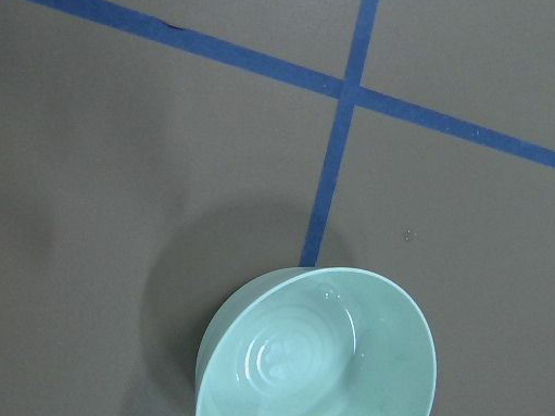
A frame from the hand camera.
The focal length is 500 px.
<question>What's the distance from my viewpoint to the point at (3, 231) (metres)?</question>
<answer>0.21m</answer>
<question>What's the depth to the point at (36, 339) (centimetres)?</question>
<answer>22cm</answer>
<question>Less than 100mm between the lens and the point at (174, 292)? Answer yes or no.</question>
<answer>No</answer>
